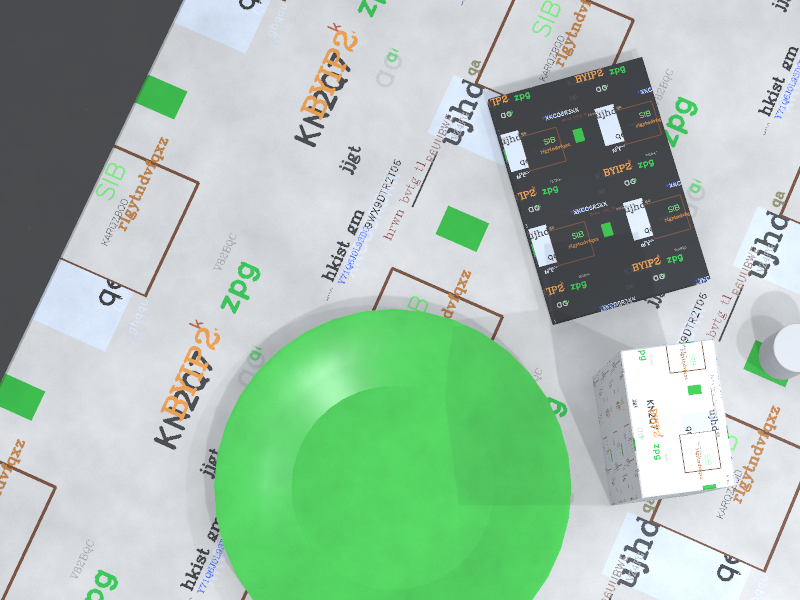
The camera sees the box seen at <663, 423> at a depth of 115 cm.
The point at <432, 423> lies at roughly 132 cm from the camera.
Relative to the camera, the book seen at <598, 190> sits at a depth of 134 cm.
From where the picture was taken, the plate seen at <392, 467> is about 132 cm away.
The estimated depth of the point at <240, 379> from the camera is 133 cm.
